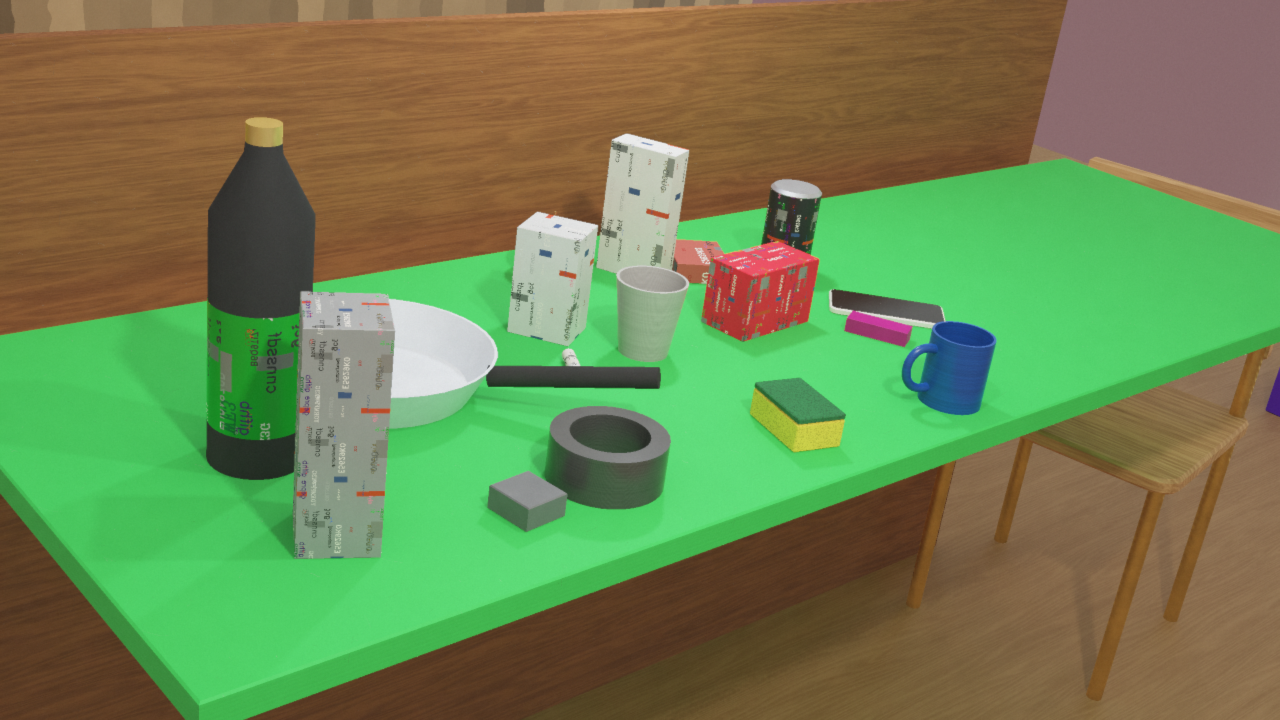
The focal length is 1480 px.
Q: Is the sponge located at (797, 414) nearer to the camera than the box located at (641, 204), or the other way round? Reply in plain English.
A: Closer: the sponge
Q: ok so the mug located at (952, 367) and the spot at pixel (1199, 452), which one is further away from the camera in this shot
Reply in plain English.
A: The spot at pixel (1199, 452), it's more distant.
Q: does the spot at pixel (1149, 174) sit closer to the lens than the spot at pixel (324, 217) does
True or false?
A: false
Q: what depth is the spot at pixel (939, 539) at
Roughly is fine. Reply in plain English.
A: Looks like 10 feet.
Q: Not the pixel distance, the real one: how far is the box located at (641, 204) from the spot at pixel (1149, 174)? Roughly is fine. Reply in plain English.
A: Approximately 4 feet.
